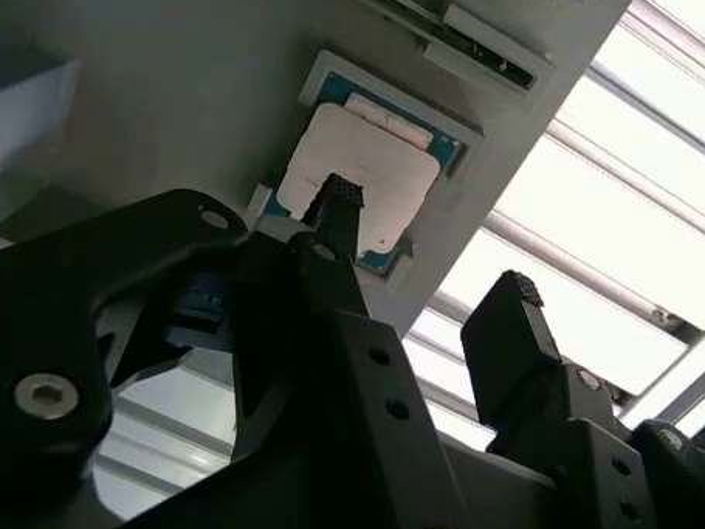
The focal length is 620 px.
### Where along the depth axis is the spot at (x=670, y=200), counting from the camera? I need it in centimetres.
I'd say 21 cm.

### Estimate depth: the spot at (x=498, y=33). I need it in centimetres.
It's 17 cm away.

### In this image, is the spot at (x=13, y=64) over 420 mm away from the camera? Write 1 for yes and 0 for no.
0

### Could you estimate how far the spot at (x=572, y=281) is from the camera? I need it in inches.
I'd say 9 in.

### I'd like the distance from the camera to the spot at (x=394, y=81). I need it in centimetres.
It's roughly 19 cm from the lens.

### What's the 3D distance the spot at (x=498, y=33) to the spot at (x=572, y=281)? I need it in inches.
Straight line: 4 in.

